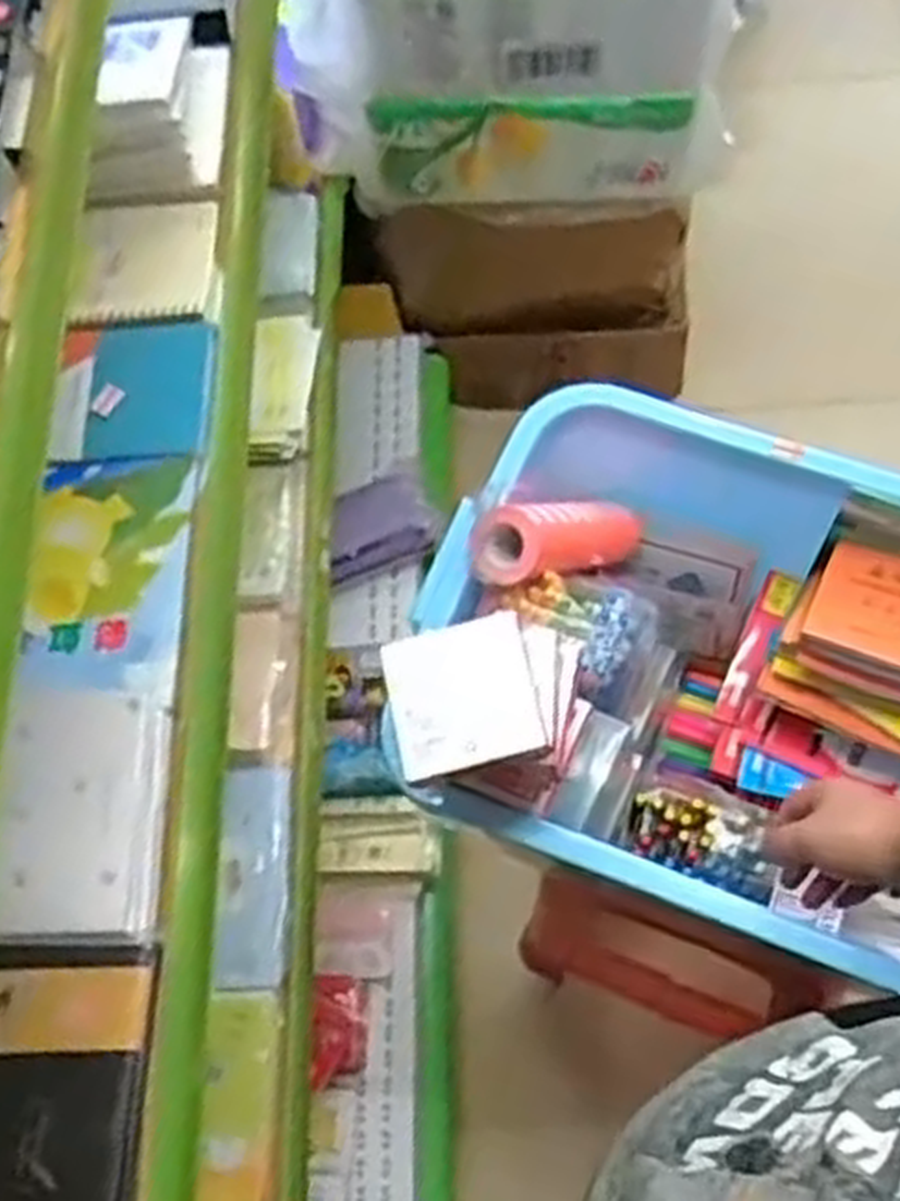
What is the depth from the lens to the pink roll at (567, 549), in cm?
93.3
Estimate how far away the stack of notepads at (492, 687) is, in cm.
74.0
